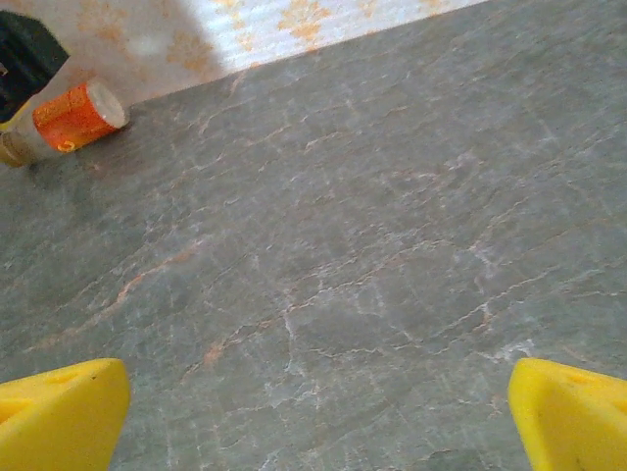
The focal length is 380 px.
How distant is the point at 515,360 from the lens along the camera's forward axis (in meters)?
0.232

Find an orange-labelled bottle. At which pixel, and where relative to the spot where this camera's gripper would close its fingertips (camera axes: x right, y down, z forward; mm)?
(73,116), offset (-271, -164, 328)

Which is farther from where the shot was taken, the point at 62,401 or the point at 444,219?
the point at 444,219

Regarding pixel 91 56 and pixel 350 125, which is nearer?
pixel 350 125

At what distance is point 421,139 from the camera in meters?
0.339

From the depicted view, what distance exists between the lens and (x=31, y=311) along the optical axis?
355 millimetres

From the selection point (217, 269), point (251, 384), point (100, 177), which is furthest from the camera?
point (100, 177)

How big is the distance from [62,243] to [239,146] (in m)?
0.209

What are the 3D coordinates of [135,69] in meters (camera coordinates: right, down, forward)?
(-0.224, -0.201, 0.468)

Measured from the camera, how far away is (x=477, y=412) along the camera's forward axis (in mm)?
223

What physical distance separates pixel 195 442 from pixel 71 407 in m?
0.215

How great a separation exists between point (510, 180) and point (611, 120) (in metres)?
0.096

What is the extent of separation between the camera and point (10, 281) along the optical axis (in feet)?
1.257

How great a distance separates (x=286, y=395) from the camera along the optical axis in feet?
0.839

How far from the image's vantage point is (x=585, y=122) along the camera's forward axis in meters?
0.306

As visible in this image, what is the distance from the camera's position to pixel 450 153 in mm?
324

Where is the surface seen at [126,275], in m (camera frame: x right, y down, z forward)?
(-0.174, 0.039, 0.347)

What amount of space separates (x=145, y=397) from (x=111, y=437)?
22.4cm
